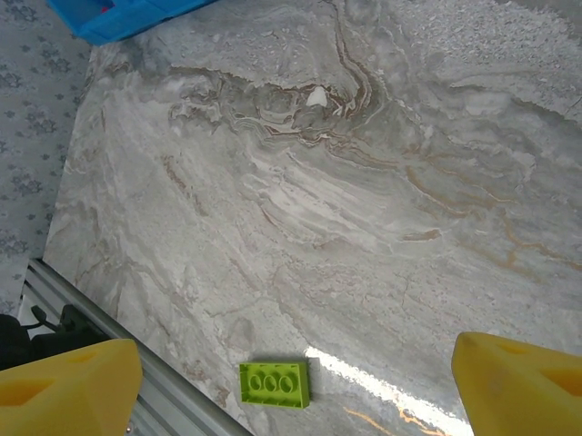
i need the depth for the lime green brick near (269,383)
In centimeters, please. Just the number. 28.4
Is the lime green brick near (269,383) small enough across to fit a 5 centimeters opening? Yes.
